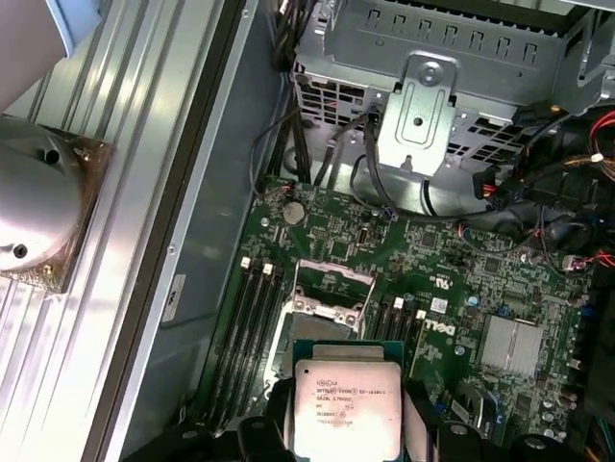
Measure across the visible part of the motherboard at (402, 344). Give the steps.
Physical size ≈ 30.9 cm
Edge pixels: (224, 298), (571, 388)
Size in the image = sqrt((571 - 224)^2 + (388 - 298)^2) = 358 px
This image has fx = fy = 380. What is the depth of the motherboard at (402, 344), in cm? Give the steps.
Depth = focal length * physical size / size in the image = 380 * 30.9 / 358 = 32.8 cm
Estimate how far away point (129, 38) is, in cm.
40.4
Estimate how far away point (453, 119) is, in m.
0.266
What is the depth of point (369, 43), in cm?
27.4
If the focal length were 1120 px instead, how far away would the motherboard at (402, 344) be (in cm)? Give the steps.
Depth = focal length * physical size / size in the image = 1120 * 30.9 / 358 = 96.7 cm
